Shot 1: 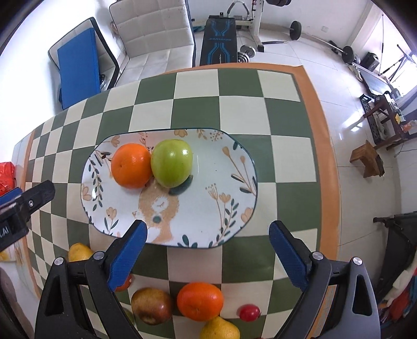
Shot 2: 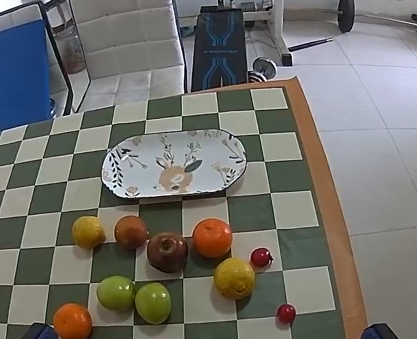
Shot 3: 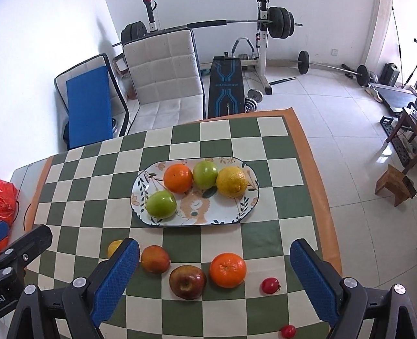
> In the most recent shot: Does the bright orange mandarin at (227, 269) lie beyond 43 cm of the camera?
Nope.
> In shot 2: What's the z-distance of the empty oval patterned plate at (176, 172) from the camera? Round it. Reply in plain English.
About 66 cm.
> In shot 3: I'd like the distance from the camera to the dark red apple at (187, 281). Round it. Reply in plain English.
27 cm.
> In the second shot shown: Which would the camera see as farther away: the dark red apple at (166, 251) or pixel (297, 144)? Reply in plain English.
Pixel (297, 144) is more distant.
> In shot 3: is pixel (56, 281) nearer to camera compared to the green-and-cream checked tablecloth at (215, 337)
Nope.
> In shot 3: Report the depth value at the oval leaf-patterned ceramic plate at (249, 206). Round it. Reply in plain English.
That's 37 cm.
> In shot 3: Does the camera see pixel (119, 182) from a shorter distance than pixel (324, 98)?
Yep.
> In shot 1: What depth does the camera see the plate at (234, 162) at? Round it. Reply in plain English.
Depth: 21 cm.
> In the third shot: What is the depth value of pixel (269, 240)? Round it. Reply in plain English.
35 cm.
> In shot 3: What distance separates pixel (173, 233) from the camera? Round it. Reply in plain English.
Approximately 38 cm.
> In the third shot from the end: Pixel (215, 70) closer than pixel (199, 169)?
Nope.
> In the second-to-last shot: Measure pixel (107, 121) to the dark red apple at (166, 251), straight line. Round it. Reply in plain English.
Just about 39 cm.
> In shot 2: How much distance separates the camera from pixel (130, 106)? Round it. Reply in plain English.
Looks like 81 cm.
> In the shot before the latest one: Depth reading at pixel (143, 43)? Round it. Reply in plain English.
Maybe 132 cm.
